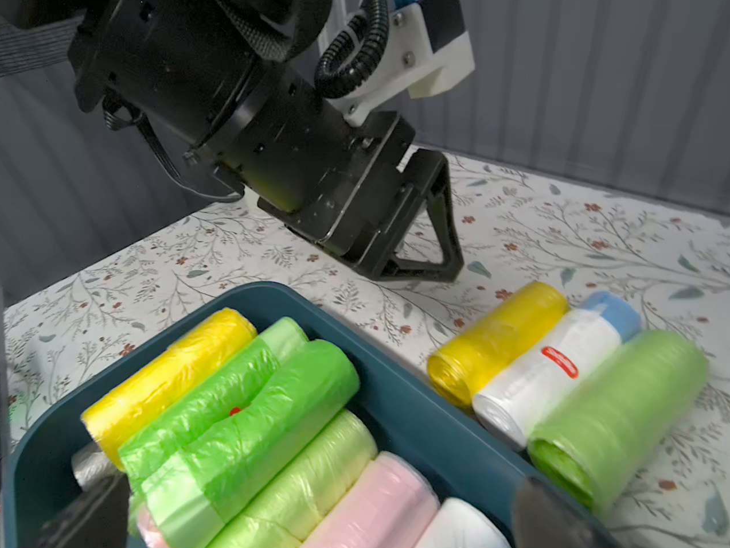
Is the yellow roll @ (163,381) farther from the left or right edge of the photo?

Right.

If this image were rotated 180 degrees, on which side of the yellow roll @ (163,381) would the green roll @ (595,439) be, right or left?

Left.

